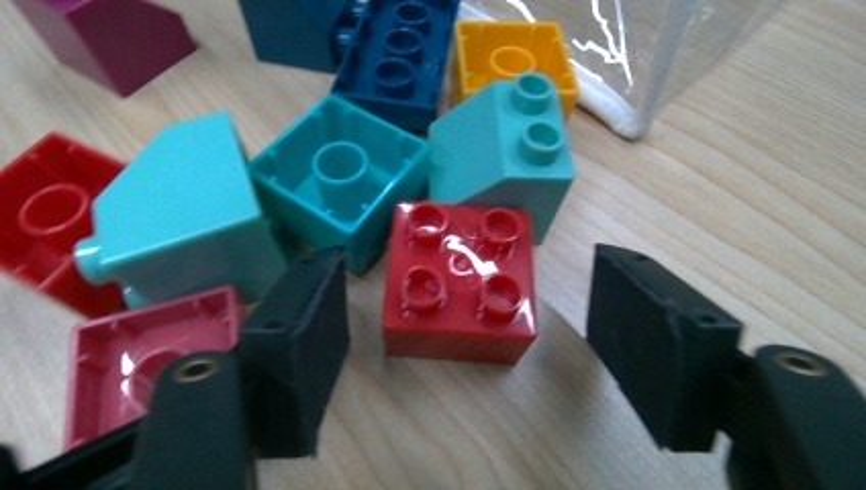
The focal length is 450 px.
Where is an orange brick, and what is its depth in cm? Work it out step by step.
Pixel: (511, 62)
Edge pixels: (453, 63), (573, 72)
Size in pixels = sqrt((573 - 453)^2 + (72 - 63)^2) = 120 px
Real size ≈ 3.4 cm
Depth = focal length * real size / size in pixels = 450 * 3.4 / 120 = 12.8 cm
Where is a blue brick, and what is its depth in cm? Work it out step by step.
Pixel: (395, 56)
Edge pixels: (354, 32), (445, 70)
Size in pixels = sqrt((445 - 354)^2 + (70 - 32)^2) = 99 px
Real size ≈ 3.2 cm
Depth = focal length * real size / size in pixels = 450 * 3.2 / 99 = 14.5 cm
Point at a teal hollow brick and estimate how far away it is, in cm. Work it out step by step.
Pixel: (340, 188)
Edge pixels: (296, 233), (381, 121)
Size in pixels = sqrt((381 - 296)^2 + (233 - 121)^2) = 141 px
Real size ≈ 3.5 cm
Depth = focal length * real size / size in pixels = 450 * 3.5 / 141 = 11.2 cm
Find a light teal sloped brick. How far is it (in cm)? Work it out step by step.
Pixel: (501, 148)
Edge pixels: (482, 203), (537, 73)
Size in pixels = sqrt((537 - 482)^2 + (203 - 73)^2) = 141 px
Real size ≈ 3.4 cm
Depth = focal length * real size / size in pixels = 450 * 3.4 / 141 = 10.9 cm
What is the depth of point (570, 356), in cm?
10.6
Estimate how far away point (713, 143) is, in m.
0.14
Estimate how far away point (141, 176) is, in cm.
8.8
